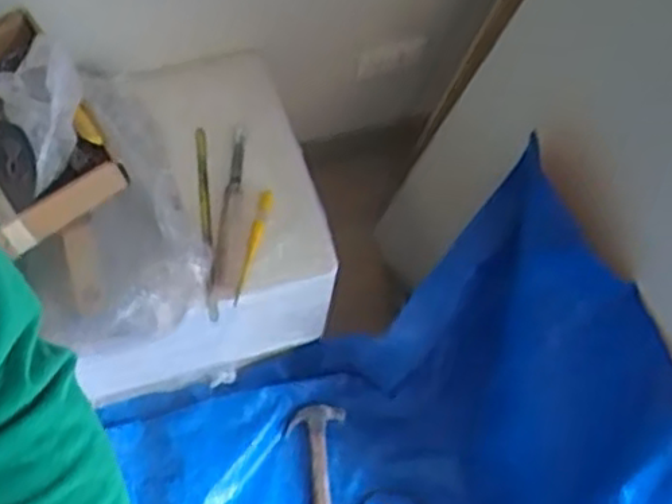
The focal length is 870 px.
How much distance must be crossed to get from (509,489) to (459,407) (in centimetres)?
15.5

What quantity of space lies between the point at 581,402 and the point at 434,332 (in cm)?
26.2

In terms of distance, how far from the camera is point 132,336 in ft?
3.51

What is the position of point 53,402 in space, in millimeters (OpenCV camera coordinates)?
(-123, 65, 365)

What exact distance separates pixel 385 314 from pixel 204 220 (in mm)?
608

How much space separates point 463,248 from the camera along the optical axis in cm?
136.5

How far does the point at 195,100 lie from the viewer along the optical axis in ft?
4.28

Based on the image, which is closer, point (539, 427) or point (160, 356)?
point (160, 356)

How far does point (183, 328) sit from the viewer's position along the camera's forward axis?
122.2 cm

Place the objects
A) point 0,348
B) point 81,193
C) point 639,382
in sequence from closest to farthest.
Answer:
1. point 0,348
2. point 81,193
3. point 639,382

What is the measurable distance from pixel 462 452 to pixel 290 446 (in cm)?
30.0

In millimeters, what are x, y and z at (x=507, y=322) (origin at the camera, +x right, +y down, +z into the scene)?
(259, 109, 1363)

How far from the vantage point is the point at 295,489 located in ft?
4.81

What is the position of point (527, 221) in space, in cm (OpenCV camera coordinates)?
(26.4, -4.2, 124.5)

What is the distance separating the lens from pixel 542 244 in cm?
124.5

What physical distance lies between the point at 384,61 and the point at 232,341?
54.1 centimetres

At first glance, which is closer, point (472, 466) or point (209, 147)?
point (209, 147)

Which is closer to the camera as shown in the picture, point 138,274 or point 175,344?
point 138,274

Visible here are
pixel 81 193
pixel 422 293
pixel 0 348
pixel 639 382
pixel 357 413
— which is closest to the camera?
pixel 0 348

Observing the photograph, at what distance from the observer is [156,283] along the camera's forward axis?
1113mm

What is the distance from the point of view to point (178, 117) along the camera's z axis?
1295mm

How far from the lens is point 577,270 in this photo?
121.9 cm

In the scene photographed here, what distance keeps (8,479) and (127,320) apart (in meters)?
0.73
